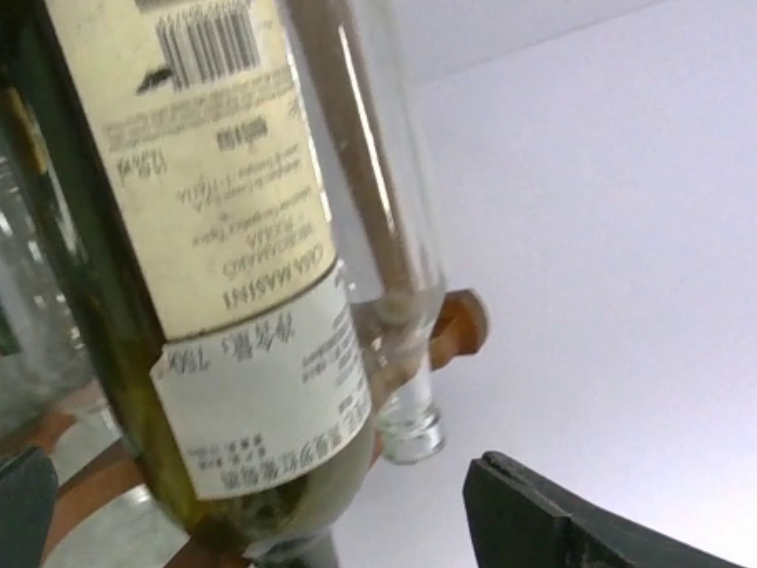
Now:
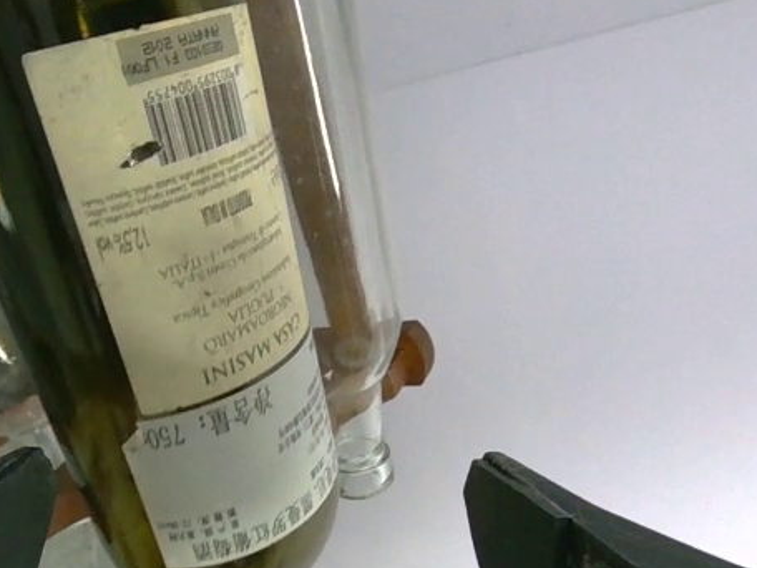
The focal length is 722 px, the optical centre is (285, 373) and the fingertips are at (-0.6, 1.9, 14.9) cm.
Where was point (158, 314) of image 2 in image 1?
[178, 238]
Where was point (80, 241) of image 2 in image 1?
[104, 170]
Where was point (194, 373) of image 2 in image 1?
[214, 296]
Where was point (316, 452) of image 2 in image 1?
[344, 387]
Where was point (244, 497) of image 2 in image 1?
[270, 424]
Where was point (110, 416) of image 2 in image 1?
[139, 342]
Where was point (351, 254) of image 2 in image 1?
[388, 208]
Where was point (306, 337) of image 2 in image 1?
[330, 273]
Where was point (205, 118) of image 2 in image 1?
[216, 45]
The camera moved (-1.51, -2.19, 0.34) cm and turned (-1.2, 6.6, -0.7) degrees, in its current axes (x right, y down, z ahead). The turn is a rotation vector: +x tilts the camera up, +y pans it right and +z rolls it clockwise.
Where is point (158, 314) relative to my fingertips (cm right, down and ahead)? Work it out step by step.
Same point in image 1: (178, 238)
Lens distortion: small
Without the rotation = (178, 238) rotated by (1.2, -6.6, 0.7) degrees = (92, 217)
Shift in y = 217 − 314 = -97 px
Pixels from centre = 217 − 373 = -156 px
Depth = (focal length × move down − pixels from centre × move ahead) / shift = (722 × (-2.19) − (-156) × 0.34) / (-97) = (-1581.18 − (-53.04)) / (-97) = -1528.14 / (-97) = 15.8 cm
Right of the camera = (x − centre x) × depth / focal length = (158 − 285) × 15.8 / 722 = -2.8 cm
Down from the camera = (y − centre y) × depth / focal length = (314 − 373) × 15.8 / 722 = -1.3 cm
Offset = (right, down, depth) − fingertips = (-2.8, -1.3, 15.8) − (-0.6, 1.9, 14.9) = (-2.2, -3.2, 0.9) cm
Between the fingers? no
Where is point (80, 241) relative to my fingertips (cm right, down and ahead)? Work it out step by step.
Same point in image 1: (104, 170)
Lens distortion: small
Without the rotation = (104, 170) rotated by (1.2, -6.6, 0.7) degrees = (14, 143)
Shift in y = 143 − 241 = -98 px
Pixels from centre = 143 − 373 = -230 px
Depth = (focal length × move down − pixels from centre × move ahead) / shift = (722 × (-2.19) − (-230) × 0.34) / (-98) = (-1581.18 − (-78.2)) / (-98) = -1502.98 / (-98) = 15.3 cm
Right of the camera = (x − centre x) × depth / focal length = (80 − 285) × 15.3 / 722 = -4.3 cm
Down from the camera = (y − centre y) × depth / focal length = (241 − 373) × 15.3 / 722 = -2.8 cm
Offset = (right, down, depth) − fingertips = (-4.3, -2.8, 15.3) − (-0.6, 1.9, 14.9) = (-3.7, -4.7, 0.4) cm
Between the fingers? no
